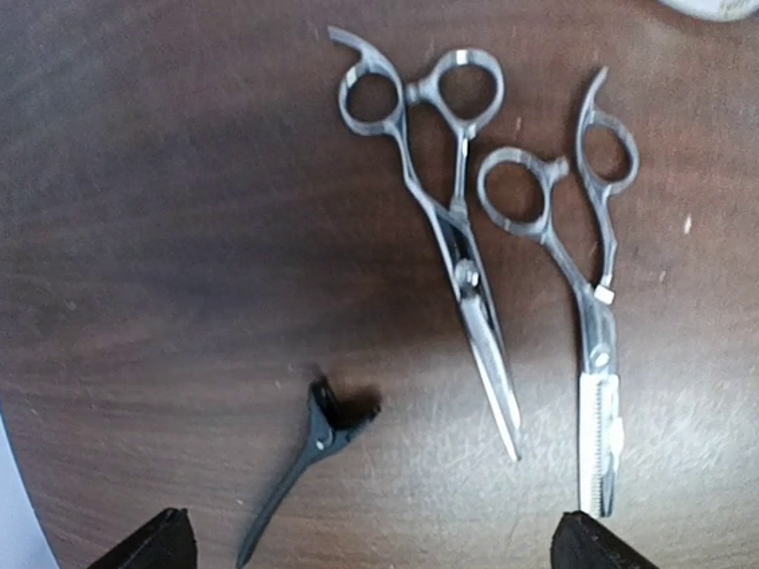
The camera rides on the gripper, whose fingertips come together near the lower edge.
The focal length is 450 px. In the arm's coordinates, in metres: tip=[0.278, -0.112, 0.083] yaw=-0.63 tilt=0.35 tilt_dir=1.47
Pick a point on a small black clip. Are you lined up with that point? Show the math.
Small black clip: pixel (333, 430)
Going straight down, the gripper lands at: (410, 426)
Error right in the picture ≈ -0.026 m
Error up in the picture ≈ 0.001 m
Picture right, in the arm's axes = (cos(yaw), sin(yaw)) = (cos(-0.63), sin(-0.63)) = (0.808, -0.589)
Picture up, in the arm's axes = (-sin(yaw), cos(yaw)) = (0.589, 0.808)
Move = error right × picture right + error up × picture up = -0.026 × (0.808, -0.589) + 0.001 × (0.589, 0.808) = (-0.020, 0.016) m
Target = tip + move = (0.278, -0.112) + (-0.020, 0.016) = (0.258, -0.096) m
Length of the move = √((-0.020)² + 0.016²) = 0.026 m
Lined up (within 0.02 m)? 0.026 ≥ 0.02, so no
